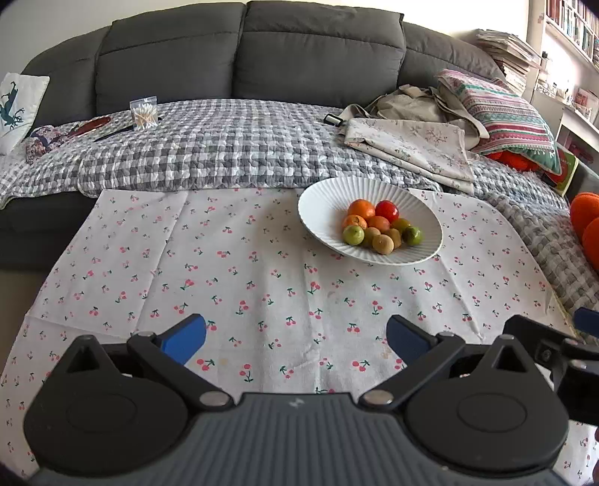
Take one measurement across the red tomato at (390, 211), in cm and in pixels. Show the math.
True size ≈ 3.9 cm
Edges: (376, 205), (399, 216)
Size in pixels = √((399 - 376)² + (216 - 205)²) = 25 px
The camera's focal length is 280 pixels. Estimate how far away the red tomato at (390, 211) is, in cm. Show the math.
Distance = focal length · true size / size in pixels = 280 · 3.9 / 25 = 43.7 cm
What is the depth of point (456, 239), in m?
0.423
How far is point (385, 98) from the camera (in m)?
0.775
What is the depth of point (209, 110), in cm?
71.9
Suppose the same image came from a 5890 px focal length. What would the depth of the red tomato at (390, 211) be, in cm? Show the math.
Distance = focal length · true size / size in pixels = 5890 · 3.9 / 25 = 918.8 cm
